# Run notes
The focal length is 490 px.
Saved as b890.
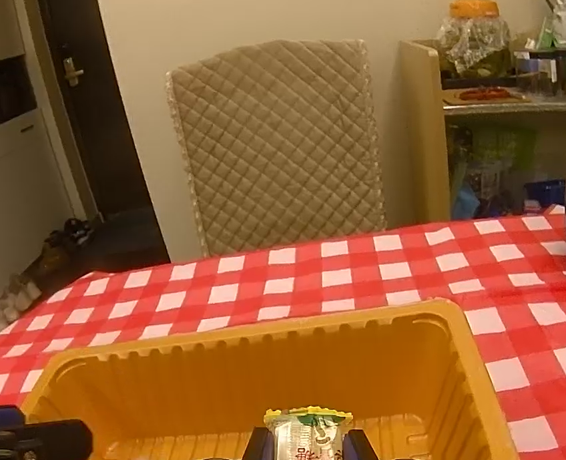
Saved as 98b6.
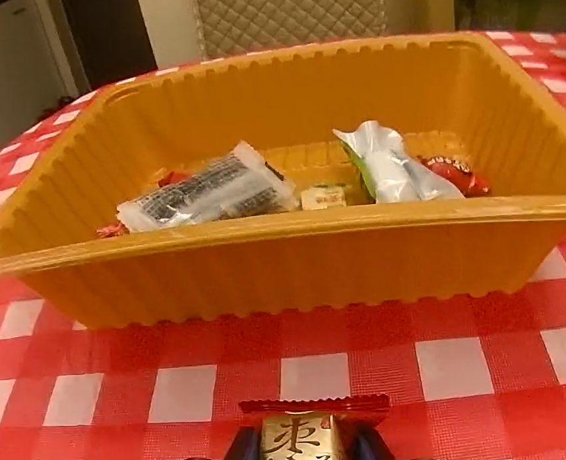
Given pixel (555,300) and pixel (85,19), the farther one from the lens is pixel (85,19).
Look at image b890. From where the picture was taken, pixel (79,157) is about 302.9 centimeters away.
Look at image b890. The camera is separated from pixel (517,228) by 47.8 centimeters.
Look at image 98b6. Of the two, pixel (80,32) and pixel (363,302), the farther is pixel (80,32).
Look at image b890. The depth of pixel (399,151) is 125.6 centimeters.
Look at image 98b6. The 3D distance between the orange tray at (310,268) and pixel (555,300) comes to 11.1 centimeters.
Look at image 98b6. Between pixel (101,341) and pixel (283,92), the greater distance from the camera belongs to pixel (283,92).
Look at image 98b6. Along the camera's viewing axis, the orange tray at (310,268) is 18.7 centimeters out.
